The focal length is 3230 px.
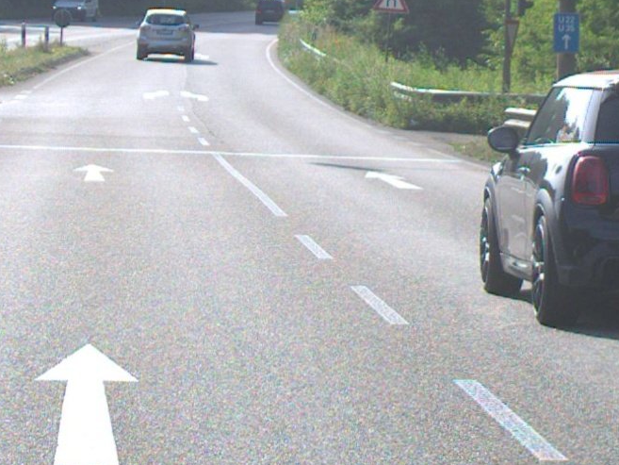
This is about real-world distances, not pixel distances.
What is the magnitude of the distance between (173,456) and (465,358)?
4.23m

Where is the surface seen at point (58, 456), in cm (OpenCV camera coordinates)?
(-95, 85, 1229)

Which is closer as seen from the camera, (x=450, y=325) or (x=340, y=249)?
(x=450, y=325)

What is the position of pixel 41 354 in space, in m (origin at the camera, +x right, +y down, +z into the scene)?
(-1.35, 0.61, 16.26)

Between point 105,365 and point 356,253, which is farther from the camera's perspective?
point 356,253

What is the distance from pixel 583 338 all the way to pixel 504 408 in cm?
350

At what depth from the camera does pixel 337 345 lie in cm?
1693

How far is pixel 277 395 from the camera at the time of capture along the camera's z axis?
14.5 metres

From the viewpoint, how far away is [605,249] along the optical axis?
16917 mm

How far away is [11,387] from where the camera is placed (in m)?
14.7

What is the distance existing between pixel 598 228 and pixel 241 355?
2255 mm

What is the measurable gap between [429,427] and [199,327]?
464 cm

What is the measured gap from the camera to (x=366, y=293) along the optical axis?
20.5 metres

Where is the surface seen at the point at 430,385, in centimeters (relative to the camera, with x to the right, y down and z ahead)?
(56, 71, 1518)

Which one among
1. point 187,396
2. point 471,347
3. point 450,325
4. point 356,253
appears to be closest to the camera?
point 187,396

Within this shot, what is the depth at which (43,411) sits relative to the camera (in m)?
13.7

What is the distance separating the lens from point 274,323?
722 inches

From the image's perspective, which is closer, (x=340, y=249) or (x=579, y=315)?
(x=579, y=315)

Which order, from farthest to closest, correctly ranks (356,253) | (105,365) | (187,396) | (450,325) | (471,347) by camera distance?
1. (356,253)
2. (450,325)
3. (471,347)
4. (105,365)
5. (187,396)

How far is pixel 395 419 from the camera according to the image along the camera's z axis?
13.7 m

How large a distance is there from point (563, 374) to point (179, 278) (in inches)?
250

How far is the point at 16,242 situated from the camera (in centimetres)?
2527

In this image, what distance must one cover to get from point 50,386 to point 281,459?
281 cm
